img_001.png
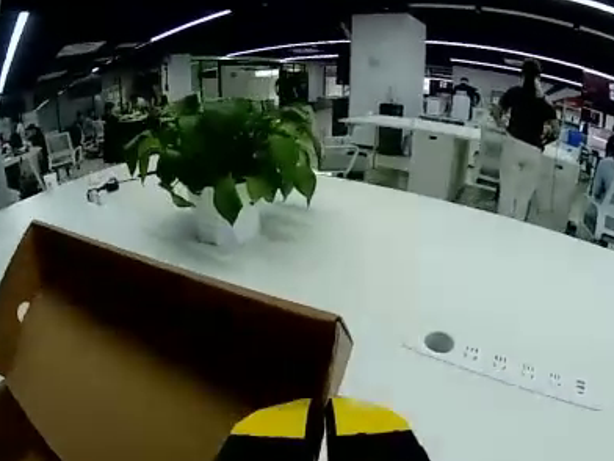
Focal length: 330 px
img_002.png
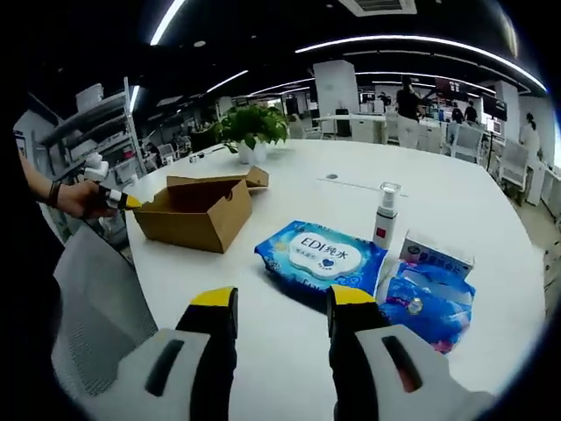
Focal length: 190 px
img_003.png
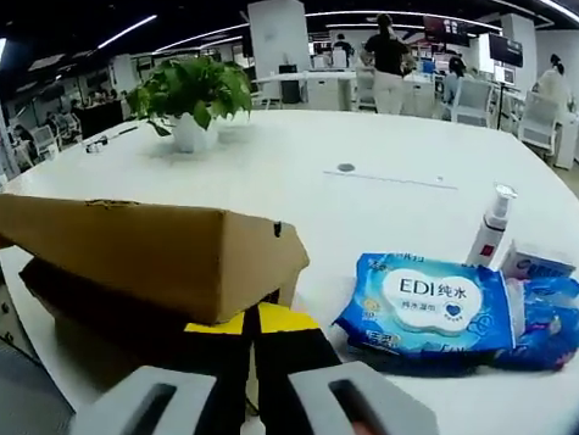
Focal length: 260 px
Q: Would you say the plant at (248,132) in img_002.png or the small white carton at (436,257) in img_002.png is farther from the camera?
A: That would be the plant.
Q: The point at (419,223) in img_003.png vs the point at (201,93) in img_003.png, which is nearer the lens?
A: That's the point at (419,223) in img_003.png.
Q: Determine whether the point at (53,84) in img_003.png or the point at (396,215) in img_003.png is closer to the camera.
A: The point at (396,215) in img_003.png is closest.
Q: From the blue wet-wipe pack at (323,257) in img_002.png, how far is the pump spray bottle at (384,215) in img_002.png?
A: I'd say 10.4 centimeters.
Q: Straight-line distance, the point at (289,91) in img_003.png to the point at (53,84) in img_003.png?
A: Around 516.8 centimeters, point to point.
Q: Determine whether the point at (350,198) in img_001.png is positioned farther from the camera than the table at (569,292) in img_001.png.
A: Yes
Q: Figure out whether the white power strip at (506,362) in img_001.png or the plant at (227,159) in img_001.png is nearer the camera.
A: the white power strip
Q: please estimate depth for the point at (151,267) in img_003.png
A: Depth: 8.0 centimeters.
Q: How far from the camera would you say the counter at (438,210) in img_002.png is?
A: It's about 32.3 centimeters away.
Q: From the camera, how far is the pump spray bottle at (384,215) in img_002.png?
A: Somewhere near 22.7 centimeters.
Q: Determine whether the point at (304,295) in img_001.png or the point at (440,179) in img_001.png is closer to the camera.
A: The point at (304,295) in img_001.png is closer.
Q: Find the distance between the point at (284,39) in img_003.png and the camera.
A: It's 451.4 centimeters away.
